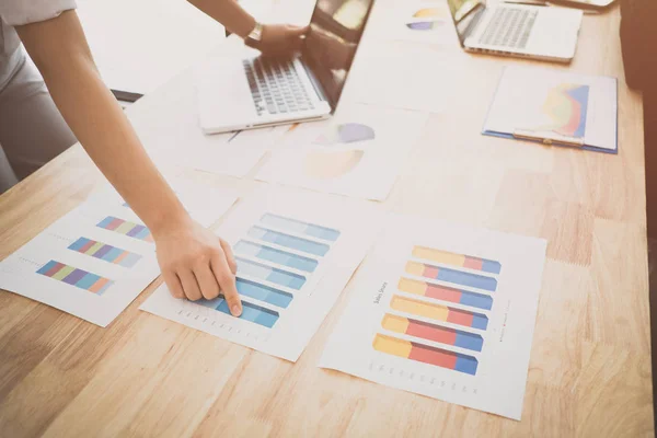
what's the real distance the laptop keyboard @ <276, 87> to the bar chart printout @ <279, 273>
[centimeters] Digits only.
47.2
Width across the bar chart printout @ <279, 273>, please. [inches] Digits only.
7.2
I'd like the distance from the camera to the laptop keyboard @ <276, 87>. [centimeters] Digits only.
135.6
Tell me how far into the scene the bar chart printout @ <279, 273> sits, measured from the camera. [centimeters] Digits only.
100.0
